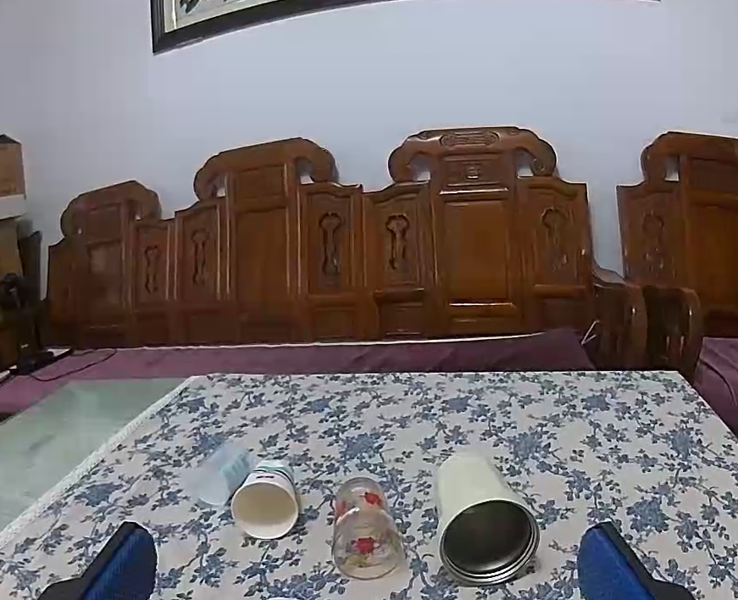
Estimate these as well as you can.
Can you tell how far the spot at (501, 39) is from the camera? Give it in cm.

151.8 centimetres

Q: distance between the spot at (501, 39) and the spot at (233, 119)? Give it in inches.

37.6 inches

